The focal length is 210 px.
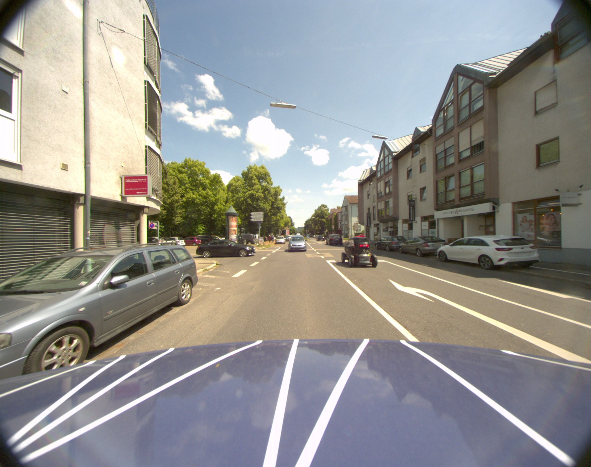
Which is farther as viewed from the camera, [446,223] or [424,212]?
[424,212]

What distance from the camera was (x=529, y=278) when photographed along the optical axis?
7920mm

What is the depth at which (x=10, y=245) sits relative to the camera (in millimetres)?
5081

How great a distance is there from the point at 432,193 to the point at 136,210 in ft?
71.7

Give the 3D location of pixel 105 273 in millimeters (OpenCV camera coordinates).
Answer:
(-2860, 568, 3110)

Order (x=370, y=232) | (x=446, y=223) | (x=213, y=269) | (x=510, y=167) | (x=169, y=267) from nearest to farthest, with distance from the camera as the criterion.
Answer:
1. (x=169, y=267)
2. (x=213, y=269)
3. (x=510, y=167)
4. (x=446, y=223)
5. (x=370, y=232)

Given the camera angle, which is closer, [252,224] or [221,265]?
[221,265]

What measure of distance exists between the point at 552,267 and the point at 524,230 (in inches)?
93.5

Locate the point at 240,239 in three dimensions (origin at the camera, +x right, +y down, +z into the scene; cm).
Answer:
(-900, 54, 3324)

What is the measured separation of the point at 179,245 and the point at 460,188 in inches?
1237

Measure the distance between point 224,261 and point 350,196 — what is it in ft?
182

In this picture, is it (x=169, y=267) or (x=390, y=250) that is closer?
(x=169, y=267)

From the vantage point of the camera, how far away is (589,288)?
6485 millimetres

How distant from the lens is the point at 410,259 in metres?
15.1

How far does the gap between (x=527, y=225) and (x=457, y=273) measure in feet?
21.8

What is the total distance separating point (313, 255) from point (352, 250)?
7.88 metres

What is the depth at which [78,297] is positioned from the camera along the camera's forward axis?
2701mm

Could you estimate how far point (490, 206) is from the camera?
13.1 metres

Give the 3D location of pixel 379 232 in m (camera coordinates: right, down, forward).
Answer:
(12.22, -0.44, 30.55)

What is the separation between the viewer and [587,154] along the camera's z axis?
9.03 meters

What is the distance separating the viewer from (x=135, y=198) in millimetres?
7495

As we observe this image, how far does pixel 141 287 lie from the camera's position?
3.61 metres

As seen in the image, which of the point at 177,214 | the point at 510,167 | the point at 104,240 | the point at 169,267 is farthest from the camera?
the point at 177,214
